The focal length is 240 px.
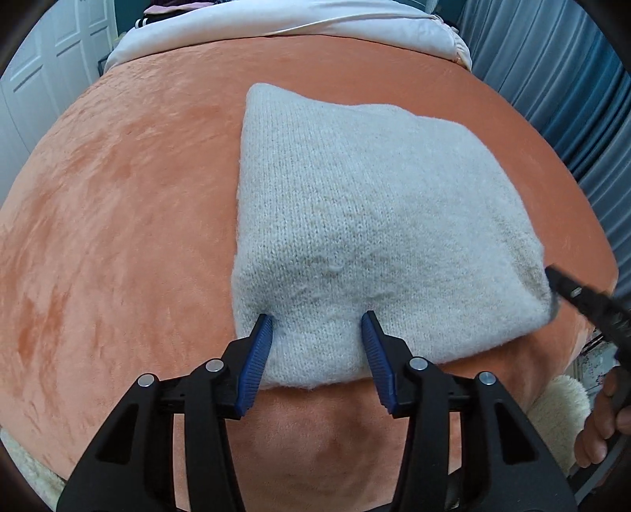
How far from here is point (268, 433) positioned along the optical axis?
119 millimetres

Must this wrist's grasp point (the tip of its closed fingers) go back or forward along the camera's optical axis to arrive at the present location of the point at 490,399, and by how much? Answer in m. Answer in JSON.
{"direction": "back", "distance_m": 0.080}

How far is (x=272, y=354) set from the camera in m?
0.117

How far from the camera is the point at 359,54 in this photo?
1.707 ft

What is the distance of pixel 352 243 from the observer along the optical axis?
0.382 ft

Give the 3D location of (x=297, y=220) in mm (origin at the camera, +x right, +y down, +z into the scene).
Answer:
(-9, -17, 115)

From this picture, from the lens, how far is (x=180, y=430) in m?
0.108

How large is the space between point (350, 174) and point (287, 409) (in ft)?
0.480

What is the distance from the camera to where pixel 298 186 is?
0.126 metres

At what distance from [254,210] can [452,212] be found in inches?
4.96

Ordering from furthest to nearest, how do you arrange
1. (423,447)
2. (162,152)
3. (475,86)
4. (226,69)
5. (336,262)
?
1. (475,86)
2. (226,69)
3. (162,152)
4. (336,262)
5. (423,447)

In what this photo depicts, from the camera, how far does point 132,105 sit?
0.274 m

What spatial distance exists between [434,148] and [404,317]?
0.148 meters

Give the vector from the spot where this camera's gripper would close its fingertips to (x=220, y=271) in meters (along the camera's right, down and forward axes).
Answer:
(-0.068, -0.024, 0.034)

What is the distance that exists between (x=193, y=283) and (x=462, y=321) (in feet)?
0.594

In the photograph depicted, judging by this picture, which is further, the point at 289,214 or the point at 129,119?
the point at 129,119

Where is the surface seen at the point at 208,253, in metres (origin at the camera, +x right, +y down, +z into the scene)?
(-0.081, -0.002, 0.170)

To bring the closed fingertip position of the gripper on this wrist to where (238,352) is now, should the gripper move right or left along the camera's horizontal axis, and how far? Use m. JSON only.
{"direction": "left", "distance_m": 0.030}

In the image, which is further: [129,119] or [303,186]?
[129,119]

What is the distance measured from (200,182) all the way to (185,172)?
2.6 cm

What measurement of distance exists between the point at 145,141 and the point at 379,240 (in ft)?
0.999

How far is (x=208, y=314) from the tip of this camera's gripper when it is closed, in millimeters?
74

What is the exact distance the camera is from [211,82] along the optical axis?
1.044 feet

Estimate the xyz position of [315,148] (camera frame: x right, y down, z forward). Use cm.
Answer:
(0.0, -6.8, 14.2)

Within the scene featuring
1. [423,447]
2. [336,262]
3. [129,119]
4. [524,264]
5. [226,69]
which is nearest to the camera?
[423,447]

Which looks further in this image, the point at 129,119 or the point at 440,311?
the point at 129,119

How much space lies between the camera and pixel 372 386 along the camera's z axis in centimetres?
14.1
